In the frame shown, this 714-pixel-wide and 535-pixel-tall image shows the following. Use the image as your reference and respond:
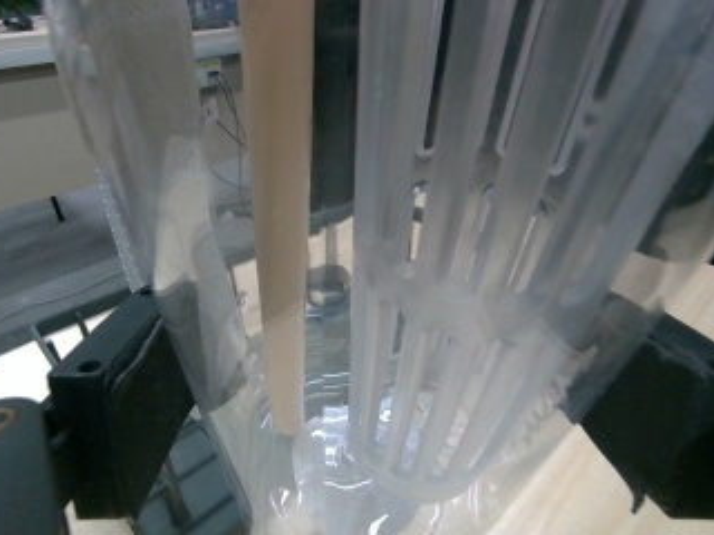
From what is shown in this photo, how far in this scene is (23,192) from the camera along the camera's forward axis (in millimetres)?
1330

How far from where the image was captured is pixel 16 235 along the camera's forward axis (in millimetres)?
1812

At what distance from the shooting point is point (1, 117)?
1216 mm

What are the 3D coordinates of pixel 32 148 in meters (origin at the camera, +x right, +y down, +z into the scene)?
(-0.902, -0.332, 1.296)

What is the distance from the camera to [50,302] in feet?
4.787

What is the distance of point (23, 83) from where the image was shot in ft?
3.992

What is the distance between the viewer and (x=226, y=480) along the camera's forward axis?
0.799ft

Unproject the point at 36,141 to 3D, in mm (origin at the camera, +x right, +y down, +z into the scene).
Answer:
(-890, -350, 1297)

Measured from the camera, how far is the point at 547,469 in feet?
0.922

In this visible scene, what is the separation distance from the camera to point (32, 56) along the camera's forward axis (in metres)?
1.194

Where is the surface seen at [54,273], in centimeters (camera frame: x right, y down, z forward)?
(-103.4, 1.9, 160.1)

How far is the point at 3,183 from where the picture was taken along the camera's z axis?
1.285m
